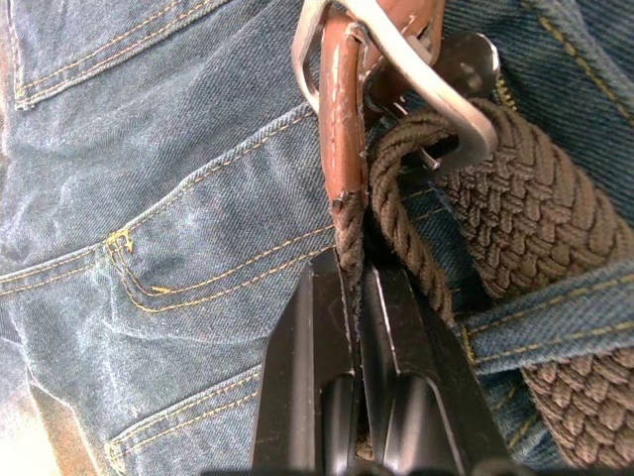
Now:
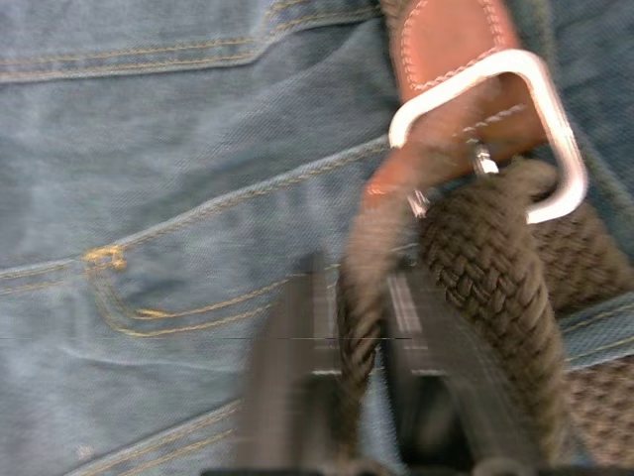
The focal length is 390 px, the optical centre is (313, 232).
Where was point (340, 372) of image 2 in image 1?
on the gripper
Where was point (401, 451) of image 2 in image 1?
on the gripper
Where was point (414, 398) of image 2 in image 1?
on the gripper
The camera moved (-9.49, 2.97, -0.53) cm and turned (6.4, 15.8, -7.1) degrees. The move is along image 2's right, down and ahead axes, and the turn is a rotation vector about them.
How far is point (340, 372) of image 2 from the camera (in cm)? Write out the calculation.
Same point in image 1: it moves with the camera, so can't triangulate
Depth by eye ≈ 6.0 cm
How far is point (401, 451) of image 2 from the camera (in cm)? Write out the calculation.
Same point in image 1: it moves with the camera, so can't triangulate
Depth by eye ≈ 6.3 cm
